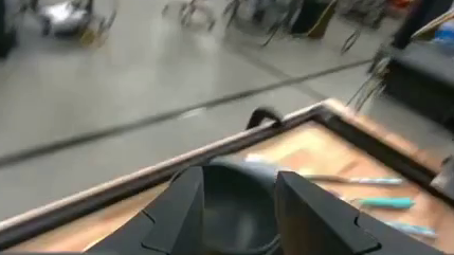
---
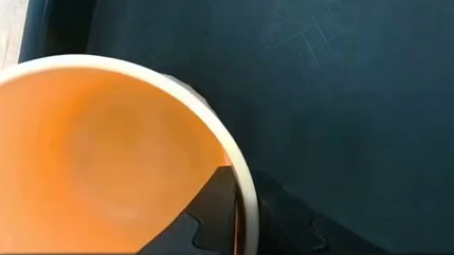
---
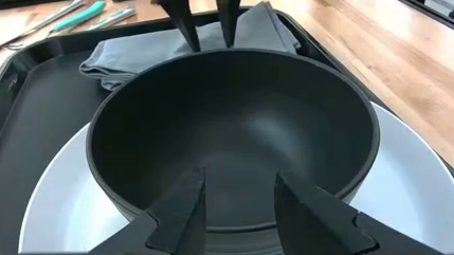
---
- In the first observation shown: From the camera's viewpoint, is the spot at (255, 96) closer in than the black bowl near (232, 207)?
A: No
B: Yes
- A
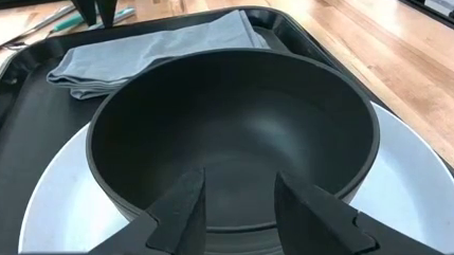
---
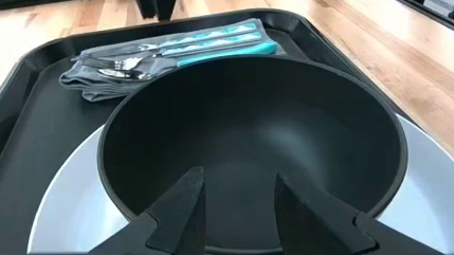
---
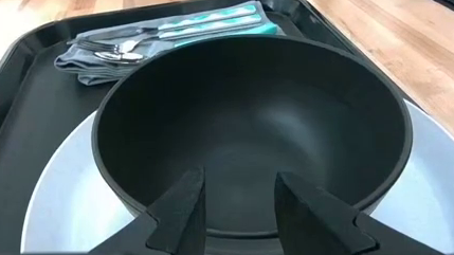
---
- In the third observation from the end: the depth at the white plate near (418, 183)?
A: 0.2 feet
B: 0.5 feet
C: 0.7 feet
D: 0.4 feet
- C
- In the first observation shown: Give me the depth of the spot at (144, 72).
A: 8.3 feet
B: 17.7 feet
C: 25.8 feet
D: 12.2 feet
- A
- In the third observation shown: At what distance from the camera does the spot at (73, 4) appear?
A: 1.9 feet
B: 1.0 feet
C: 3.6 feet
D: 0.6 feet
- A
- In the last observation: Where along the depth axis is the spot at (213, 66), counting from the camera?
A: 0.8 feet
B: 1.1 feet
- A
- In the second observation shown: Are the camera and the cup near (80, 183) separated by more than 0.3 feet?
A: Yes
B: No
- A
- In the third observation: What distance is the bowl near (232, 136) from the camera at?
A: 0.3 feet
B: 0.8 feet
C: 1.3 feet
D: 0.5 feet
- B
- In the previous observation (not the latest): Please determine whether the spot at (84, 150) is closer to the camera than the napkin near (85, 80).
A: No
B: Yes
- B
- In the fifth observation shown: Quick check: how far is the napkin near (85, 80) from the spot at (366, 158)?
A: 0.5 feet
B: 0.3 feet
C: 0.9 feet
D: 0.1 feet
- C
